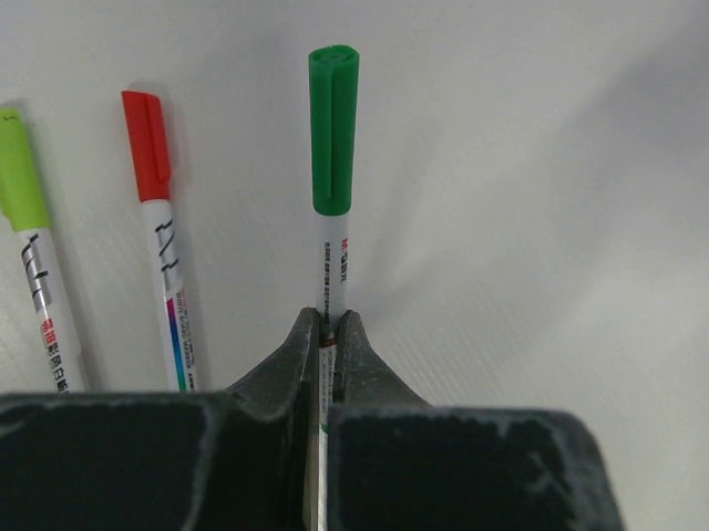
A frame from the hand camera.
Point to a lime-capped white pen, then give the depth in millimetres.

[30, 266], 148 mm

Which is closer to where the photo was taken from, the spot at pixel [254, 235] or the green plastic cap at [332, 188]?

Of the spot at pixel [254, 235] and the green plastic cap at [332, 188], the one in front from the camera's view is the green plastic cap at [332, 188].

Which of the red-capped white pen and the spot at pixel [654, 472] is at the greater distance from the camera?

As for the red-capped white pen and the spot at pixel [654, 472], the farther away is the spot at pixel [654, 472].

